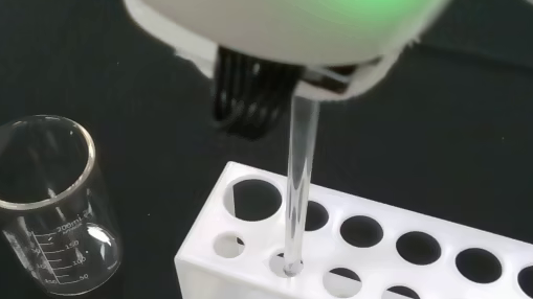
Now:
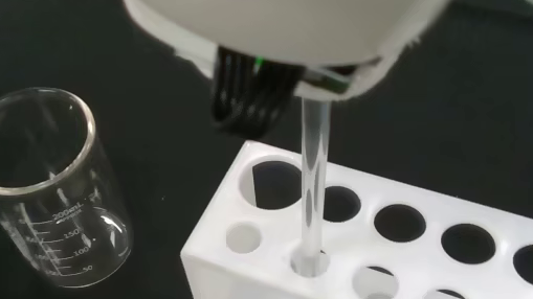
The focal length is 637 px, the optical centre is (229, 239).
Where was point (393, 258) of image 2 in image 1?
[356, 261]
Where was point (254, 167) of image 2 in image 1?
[235, 186]
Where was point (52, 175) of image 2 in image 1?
[53, 193]
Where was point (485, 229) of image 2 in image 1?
[432, 236]
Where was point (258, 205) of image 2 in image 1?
[239, 218]
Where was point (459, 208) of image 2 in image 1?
[410, 218]
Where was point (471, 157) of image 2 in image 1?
[421, 176]
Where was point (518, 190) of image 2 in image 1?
[462, 205]
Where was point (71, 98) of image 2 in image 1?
[73, 125]
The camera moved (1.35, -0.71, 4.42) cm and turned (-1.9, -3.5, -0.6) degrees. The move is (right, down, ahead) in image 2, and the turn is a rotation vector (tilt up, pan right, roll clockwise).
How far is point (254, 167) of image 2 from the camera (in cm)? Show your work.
Match in image 1: (235, 186)
Lens distortion: small
Without the rotation = (235, 186) rotated by (1.9, 3.5, 0.6) degrees = (275, 165)
Disparity in x = 275 - 254 = 21 px
Pixels from centre = 275 - 229 = 46 px
Depth = (focal length × move right - pixels from centre × move ahead) / disparity = (637 × 1.35 - 46 × 4.42) / 21 = (859.95 - 203.32) / 21 = 656.63 / 21 = 31.3 cm
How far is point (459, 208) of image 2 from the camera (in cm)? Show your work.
Match in image 1: (410, 218)
Lens distortion: small
Without the rotation = (410, 218) rotated by (1.9, 3.5, 0.6) degrees = (454, 198)
Disparity in y = 198 - 208 = -10 px
Pixels from centre = 198 - 239 = -41 px
Depth = (focal length × move down - pixels from centre × move ahead) / disparity = (637 × (-0.71) - (-41) × 4.42) / (-10) = (-452.27 - (-181.22)) / (-10) = -271.05 / (-10) = 27.1 cm
